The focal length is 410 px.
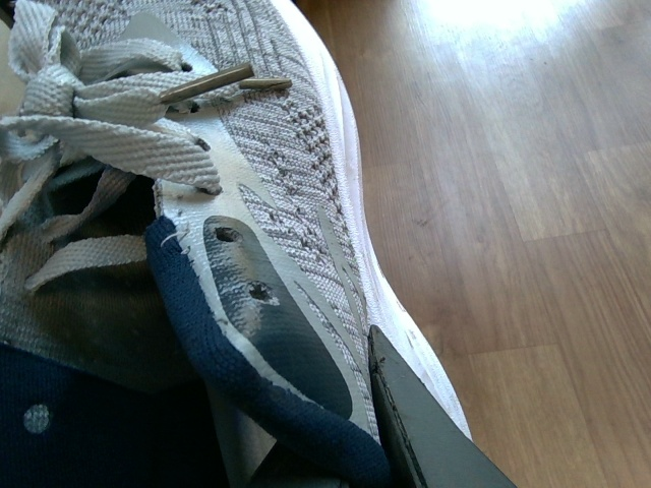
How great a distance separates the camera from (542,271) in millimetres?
531

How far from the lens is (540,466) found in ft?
1.460

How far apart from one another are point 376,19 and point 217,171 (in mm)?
849

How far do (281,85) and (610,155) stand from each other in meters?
0.644

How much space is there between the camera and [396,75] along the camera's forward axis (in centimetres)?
72.1

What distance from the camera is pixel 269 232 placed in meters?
0.080

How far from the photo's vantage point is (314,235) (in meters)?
0.091

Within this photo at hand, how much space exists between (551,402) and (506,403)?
51mm

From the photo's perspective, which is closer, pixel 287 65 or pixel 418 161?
pixel 287 65

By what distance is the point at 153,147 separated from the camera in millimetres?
78

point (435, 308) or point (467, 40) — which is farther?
point (467, 40)

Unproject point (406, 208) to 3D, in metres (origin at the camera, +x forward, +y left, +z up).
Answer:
(0.602, -0.120, 0.059)

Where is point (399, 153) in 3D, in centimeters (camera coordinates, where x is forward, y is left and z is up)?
(64.5, -11.7, 15.3)

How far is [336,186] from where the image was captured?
0.110 meters

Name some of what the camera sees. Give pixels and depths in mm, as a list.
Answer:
- held sneaker (286,153): 101 mm

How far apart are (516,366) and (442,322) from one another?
99mm

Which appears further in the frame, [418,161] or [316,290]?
[418,161]

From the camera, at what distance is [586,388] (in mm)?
468
